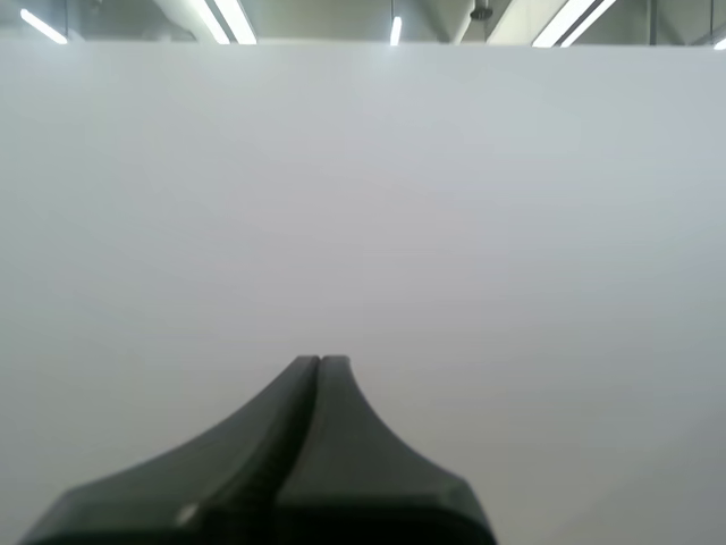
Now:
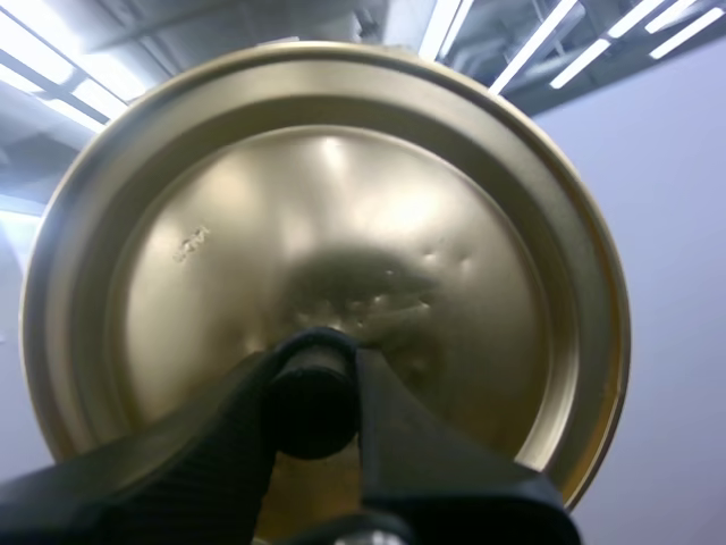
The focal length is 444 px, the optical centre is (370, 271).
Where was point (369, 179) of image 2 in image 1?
out of view
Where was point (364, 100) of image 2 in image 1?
out of view
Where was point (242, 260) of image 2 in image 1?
out of view
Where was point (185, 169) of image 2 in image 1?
out of view
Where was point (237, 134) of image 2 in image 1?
out of view
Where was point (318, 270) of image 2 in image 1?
out of view
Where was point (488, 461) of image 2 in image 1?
on the gripper
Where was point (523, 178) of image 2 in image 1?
out of view
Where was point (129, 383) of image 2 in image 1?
out of view
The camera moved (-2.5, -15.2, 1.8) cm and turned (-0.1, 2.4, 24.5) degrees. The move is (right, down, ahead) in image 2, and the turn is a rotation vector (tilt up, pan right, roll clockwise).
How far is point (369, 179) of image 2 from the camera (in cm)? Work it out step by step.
Match in image 1: out of view, so can't triangulate
Estimated depth ~ 12.9 cm
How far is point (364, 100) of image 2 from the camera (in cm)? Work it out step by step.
Match in image 1: out of view, so can't triangulate
Estimated depth ~ 12.1 cm
